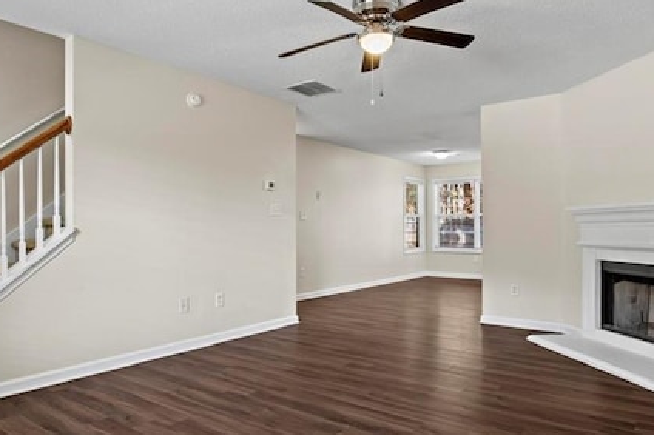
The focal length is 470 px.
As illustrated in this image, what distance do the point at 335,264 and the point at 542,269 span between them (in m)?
3.62

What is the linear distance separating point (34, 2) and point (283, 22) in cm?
156

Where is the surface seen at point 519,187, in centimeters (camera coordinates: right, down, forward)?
(211, -33, 515)

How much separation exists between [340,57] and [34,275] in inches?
111

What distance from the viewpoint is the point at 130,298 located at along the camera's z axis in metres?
3.79

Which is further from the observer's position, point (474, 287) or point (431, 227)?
point (431, 227)

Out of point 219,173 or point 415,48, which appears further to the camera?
point 219,173

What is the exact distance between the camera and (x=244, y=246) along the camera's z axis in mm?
4817

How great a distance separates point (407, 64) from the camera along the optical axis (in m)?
4.02

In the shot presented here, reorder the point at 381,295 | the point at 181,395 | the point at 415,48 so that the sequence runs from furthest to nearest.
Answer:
the point at 381,295 > the point at 415,48 > the point at 181,395

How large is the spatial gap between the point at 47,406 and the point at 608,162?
4785 mm

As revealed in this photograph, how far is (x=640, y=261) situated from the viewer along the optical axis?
3858 mm

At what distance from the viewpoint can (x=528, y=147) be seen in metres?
5.08

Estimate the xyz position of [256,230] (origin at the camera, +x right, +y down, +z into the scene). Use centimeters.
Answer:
(-75, 14, 497)

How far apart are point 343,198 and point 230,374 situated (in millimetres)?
4902

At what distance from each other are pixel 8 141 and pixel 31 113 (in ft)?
1.32

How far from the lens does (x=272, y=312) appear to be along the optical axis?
201 inches

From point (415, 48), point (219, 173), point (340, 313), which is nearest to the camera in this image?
point (415, 48)

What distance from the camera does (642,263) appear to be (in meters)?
3.86

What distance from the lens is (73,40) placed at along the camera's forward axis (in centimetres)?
349

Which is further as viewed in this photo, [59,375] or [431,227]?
[431,227]

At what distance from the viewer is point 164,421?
2.65m

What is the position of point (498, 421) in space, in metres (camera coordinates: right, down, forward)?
(0.97, 1.16, 2.62)
